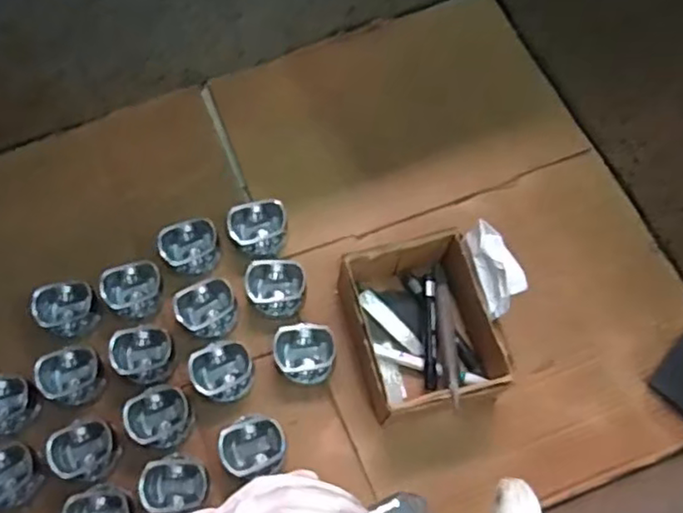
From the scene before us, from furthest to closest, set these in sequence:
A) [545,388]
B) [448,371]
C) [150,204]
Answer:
[150,204] > [545,388] > [448,371]

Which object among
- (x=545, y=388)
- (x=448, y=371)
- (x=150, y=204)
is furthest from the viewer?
(x=150, y=204)

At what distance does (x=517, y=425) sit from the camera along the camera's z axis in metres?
0.825

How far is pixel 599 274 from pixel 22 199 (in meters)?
0.797

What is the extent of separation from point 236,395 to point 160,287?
0.571ft

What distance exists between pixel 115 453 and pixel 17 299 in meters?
0.277

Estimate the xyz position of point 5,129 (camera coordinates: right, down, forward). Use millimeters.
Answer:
(-466, -177, 855)

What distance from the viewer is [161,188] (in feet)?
3.137

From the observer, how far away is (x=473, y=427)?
83.1 centimetres

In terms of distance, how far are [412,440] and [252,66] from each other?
57.3 centimetres

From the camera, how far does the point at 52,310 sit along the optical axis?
2.619ft

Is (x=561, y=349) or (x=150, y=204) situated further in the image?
(x=150, y=204)

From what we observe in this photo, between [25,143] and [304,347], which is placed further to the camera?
[25,143]

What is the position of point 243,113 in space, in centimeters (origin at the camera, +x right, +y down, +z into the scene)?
(-14.8, -21.3, 96.3)

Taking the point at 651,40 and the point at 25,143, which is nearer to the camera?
the point at 651,40

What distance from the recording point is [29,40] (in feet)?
2.425

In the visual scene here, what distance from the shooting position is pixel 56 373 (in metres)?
0.779

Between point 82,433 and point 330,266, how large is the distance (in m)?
0.376

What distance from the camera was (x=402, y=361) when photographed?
0.809 m

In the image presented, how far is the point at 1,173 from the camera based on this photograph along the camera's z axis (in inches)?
35.24

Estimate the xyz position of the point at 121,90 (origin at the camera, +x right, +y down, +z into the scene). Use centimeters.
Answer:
(-31.1, -23.5, 89.2)

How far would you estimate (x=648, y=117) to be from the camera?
0.823 m

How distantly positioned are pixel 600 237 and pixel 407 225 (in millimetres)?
245
